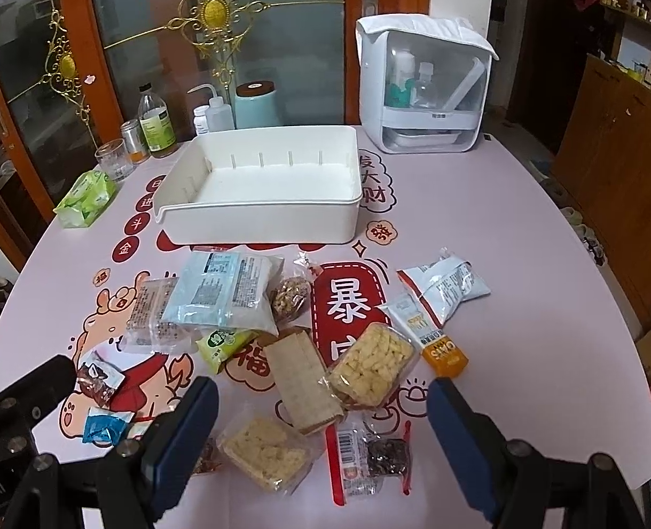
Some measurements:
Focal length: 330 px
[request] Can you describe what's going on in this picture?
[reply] Two dark gripper arms reach over a pale pink table scattered with packaged snacks, with an empty white bin, bottles and a clear-fronted container toward the back.
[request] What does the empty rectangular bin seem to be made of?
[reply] It seems to be made of white plastic.
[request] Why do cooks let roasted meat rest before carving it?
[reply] Resting helps the meat hold on to more of its juices when it is cut.
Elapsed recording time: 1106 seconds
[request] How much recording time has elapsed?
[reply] 1106 seconds
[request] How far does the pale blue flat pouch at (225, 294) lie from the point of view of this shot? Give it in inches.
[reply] 14.4 in
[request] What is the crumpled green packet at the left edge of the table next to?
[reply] A clear drinking glass
